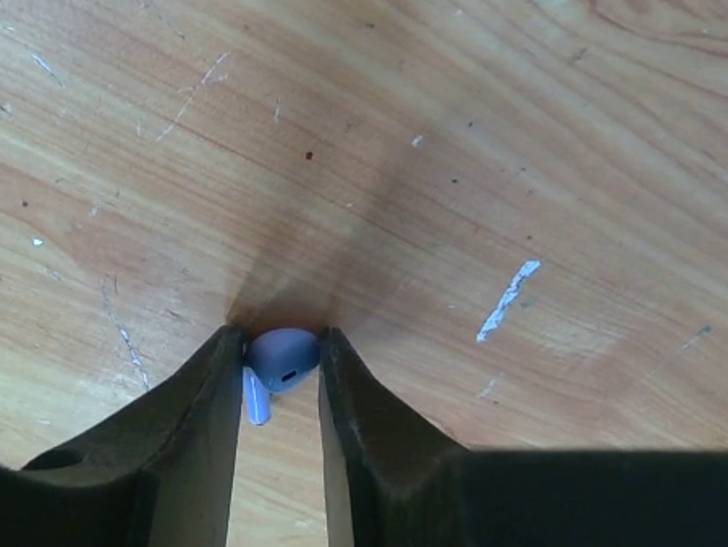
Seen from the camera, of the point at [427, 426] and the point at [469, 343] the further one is the point at [469, 343].
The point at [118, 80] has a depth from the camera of 107 millimeters.
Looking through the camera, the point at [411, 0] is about 104 millimeters away.
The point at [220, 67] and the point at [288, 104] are 14 millimeters apart.
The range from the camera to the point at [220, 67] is 107 millimeters.
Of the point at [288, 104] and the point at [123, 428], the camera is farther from the point at [288, 104].
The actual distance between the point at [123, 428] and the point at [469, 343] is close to 93 millimeters.
